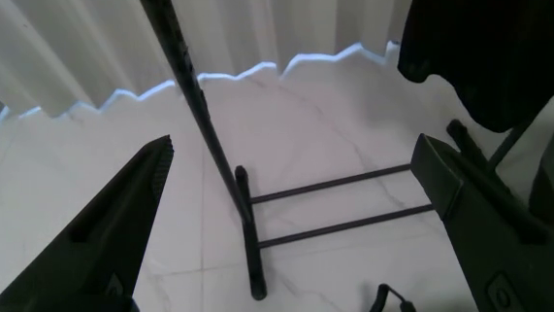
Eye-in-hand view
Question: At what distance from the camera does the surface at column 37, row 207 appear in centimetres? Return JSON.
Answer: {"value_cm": 100.6}

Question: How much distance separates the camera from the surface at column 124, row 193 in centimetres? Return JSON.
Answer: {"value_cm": 17.1}

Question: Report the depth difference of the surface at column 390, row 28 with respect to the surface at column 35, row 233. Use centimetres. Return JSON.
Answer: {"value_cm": 23.1}

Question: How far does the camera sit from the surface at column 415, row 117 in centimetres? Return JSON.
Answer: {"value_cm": 110.3}

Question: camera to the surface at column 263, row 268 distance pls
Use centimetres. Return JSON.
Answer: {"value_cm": 84.5}

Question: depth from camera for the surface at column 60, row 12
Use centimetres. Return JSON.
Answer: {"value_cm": 97.5}

